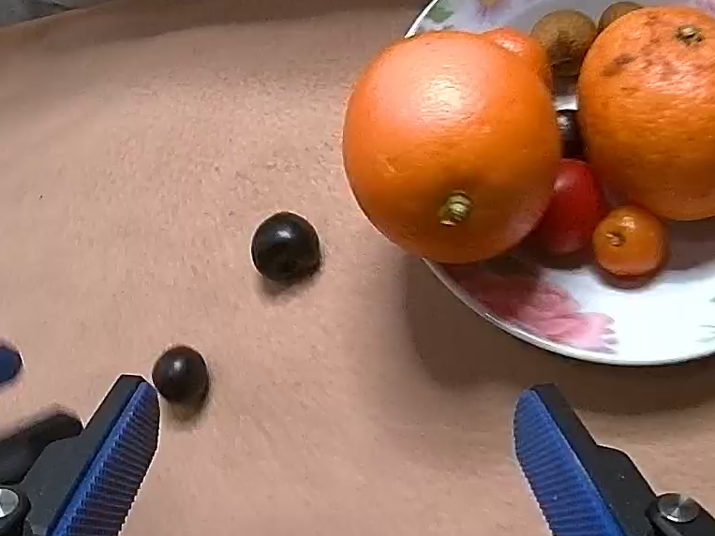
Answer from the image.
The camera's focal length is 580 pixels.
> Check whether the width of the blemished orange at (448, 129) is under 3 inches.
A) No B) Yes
B
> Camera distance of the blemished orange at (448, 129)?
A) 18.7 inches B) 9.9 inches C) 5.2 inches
C
